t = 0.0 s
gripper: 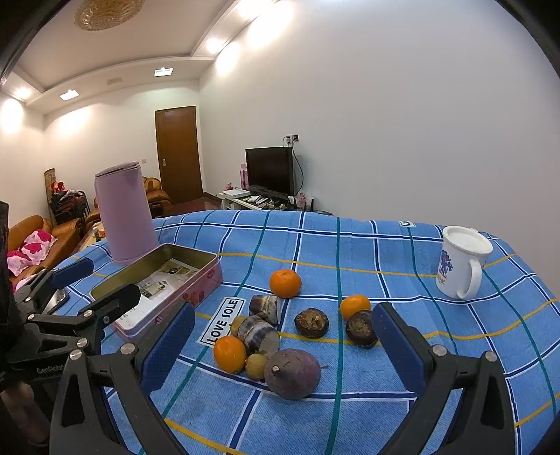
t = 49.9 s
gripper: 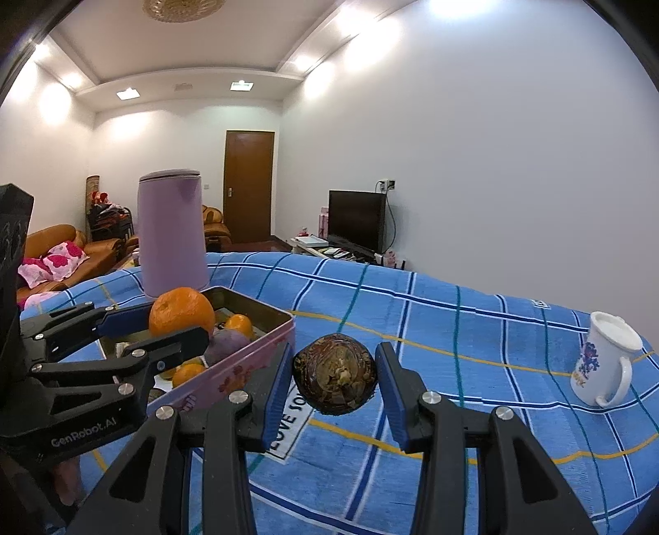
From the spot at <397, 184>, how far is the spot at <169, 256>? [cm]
169.4 centimetres.
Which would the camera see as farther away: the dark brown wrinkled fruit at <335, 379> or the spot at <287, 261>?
The spot at <287, 261>.
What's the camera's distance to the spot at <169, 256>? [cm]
35.6 centimetres.
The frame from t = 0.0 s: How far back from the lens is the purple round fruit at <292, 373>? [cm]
15.1 centimetres.
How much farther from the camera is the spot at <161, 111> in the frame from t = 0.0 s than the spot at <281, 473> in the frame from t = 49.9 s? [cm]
306.4 centimetres.
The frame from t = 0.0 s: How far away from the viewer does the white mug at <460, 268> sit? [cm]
24.0 centimetres.
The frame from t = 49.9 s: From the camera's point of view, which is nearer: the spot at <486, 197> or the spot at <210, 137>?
The spot at <486, 197>.
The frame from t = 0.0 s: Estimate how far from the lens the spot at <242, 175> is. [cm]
254.7 centimetres.
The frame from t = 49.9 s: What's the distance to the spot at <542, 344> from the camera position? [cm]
26.5 centimetres.
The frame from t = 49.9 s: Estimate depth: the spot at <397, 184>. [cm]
171.6 centimetres.
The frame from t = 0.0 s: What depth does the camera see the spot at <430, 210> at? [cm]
103.8 centimetres.
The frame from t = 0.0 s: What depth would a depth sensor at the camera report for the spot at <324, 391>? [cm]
16.9 centimetres.
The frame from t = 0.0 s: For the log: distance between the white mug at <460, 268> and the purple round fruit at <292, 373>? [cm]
28.4 centimetres.
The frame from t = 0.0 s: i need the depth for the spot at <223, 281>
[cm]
35.3 centimetres.
